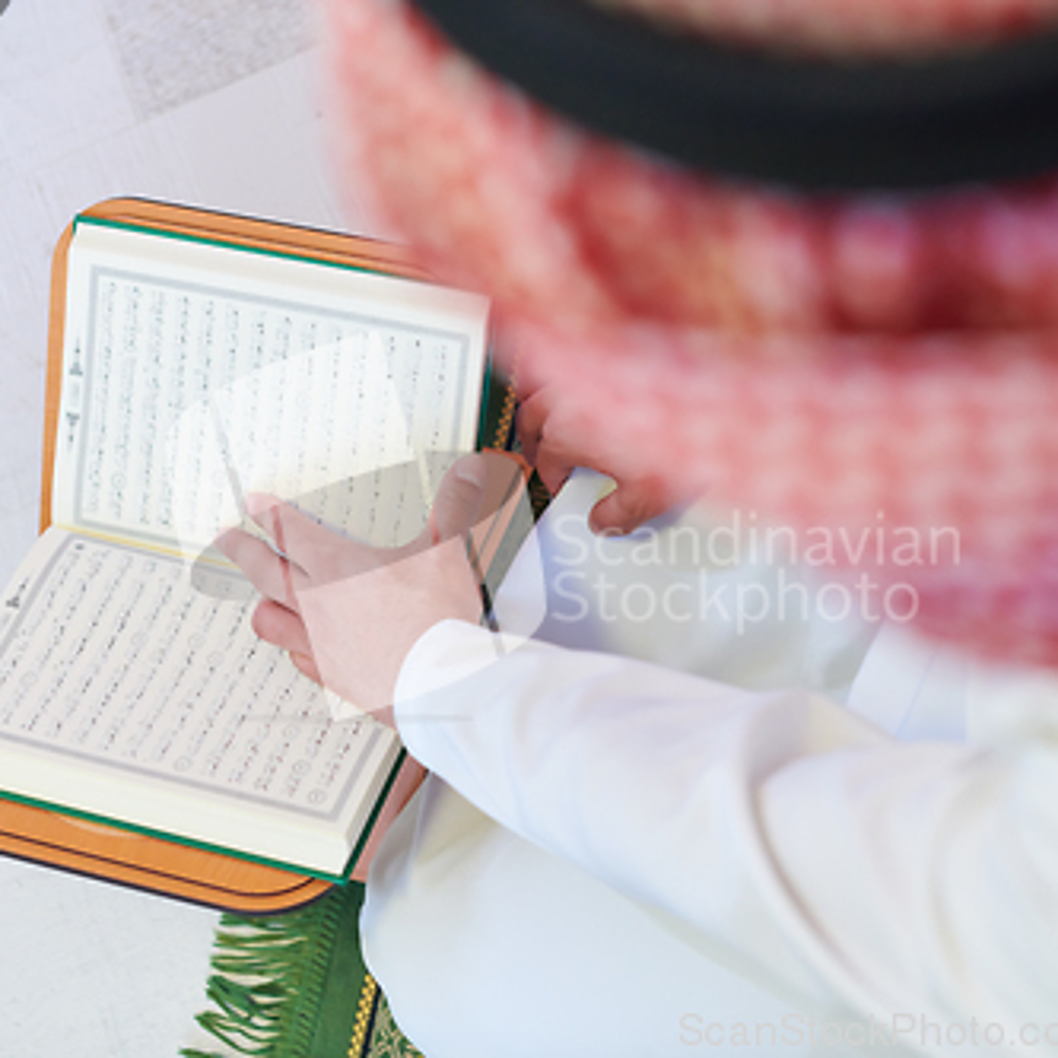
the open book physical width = 22.2 cm
